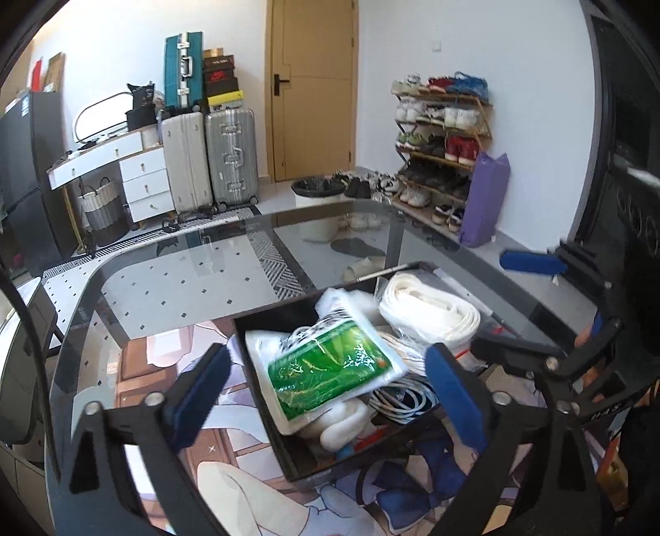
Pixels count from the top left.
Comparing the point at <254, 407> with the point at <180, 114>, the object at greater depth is the point at <180, 114>.
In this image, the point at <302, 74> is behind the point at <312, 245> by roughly 132 centimeters.
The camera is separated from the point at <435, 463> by 14 centimeters.
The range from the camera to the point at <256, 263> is 38 centimeters.
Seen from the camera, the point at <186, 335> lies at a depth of 24 centimeters.
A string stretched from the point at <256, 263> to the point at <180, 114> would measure 160 centimeters.
